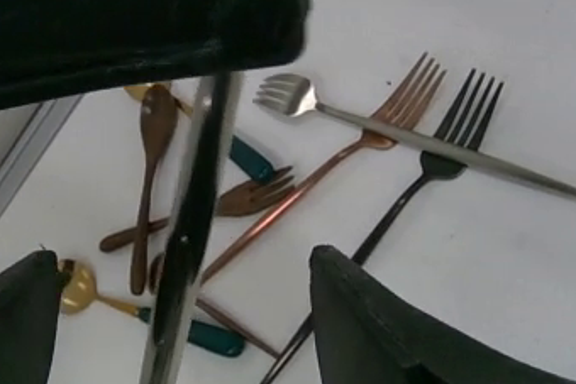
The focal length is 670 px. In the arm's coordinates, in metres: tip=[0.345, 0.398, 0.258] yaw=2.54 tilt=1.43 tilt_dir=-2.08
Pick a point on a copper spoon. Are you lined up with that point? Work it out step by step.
Copper spoon: pixel (158, 107)
Spot straight below the gripper: (184, 262)
Gap right in the picture ≈ -0.175 m
Gap up in the picture ≈ 0.235 m
Picture right, in the arm's axes = (cos(yaw), sin(yaw)) = (cos(2.54), sin(2.54)) = (-0.824, 0.566)
Picture up, in the arm's axes = (-sin(yaw), cos(yaw)) = (-0.566, -0.824)
Move = gap right × picture right + gap up × picture up = -0.175 × (-0.824, 0.566) + 0.235 × (-0.566, -0.824) = (0.011, -0.293) m
New position = tip + move = (0.345, 0.398) + (0.011, -0.293) = (0.356, 0.105) m
Distance to move = √(0.011² + (-0.293)²) = 0.293 m
Lined up (within 0.02 m)? 0.293 ≥ 0.02, so no
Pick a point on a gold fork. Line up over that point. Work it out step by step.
Gold fork: pixel (402, 110)
Spot straight below the gripper: (184, 262)
Gap right in the picture ≈ -0.003 m
Gap up in the picture ≈ 0.169 m
Picture right, in the arm's axes = (cos(yaw), sin(yaw)) = (cos(2.54), sin(2.54)) = (-0.824, 0.566)
Picture up, in the arm's axes = (-sin(yaw), cos(yaw)) = (-0.566, -0.824)
Move = gap right × picture right + gap up × picture up = -0.003 × (-0.824, 0.566) + 0.169 × (-0.566, -0.824) = (-0.093, -0.141) m
New position = tip + move = (0.345, 0.398) + (-0.093, -0.141) = (0.252, 0.257) m
Distance to move = √((-0.093)² + (-0.141)²) = 0.169 m
Lined up before the move (within 0.02 m)? 0.169 ≥ 0.02, so no
